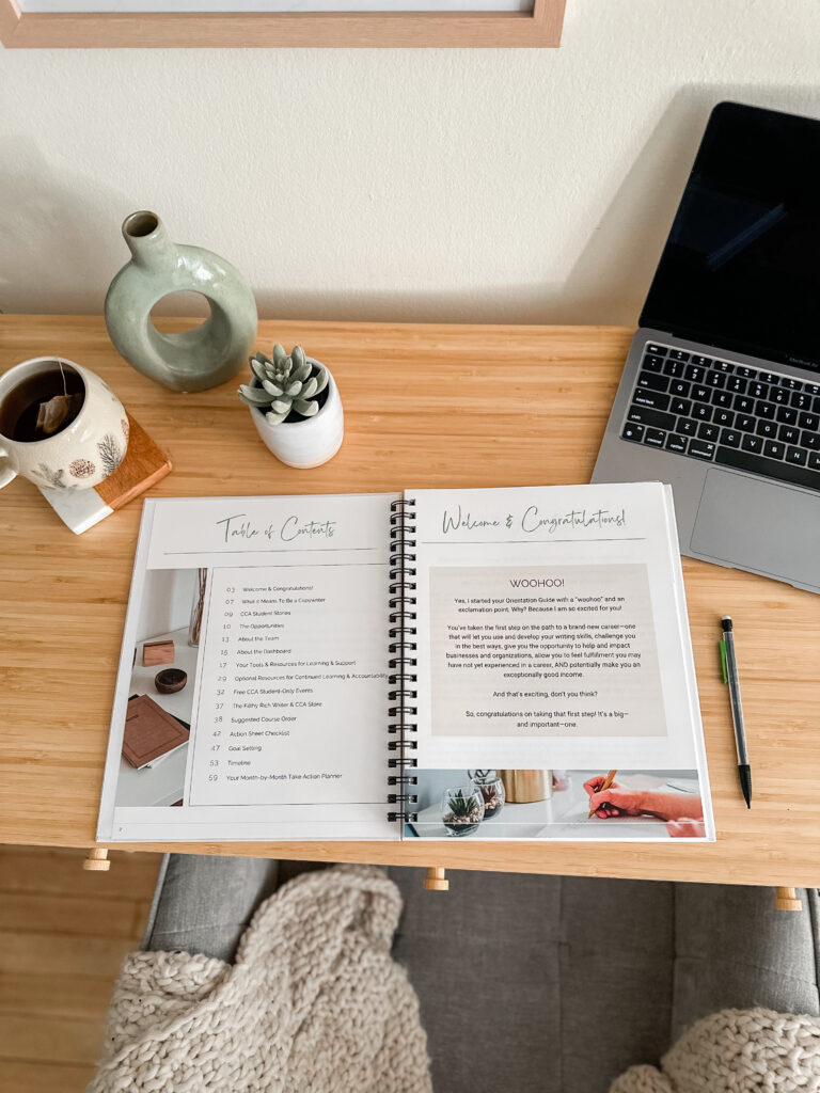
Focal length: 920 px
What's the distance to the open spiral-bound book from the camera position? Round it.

Roughly 71 centimeters from the viewpoint.

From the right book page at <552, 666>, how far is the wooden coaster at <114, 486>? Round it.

They're about 39 centimeters apart.

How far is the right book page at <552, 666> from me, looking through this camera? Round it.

It's roughly 70 centimeters from the lens.

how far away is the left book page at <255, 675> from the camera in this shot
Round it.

Roughly 72 centimeters.

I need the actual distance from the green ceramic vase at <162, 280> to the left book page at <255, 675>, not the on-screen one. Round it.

They're about 31 centimeters apart.

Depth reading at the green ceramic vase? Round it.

The green ceramic vase sits about 69 centimeters away.

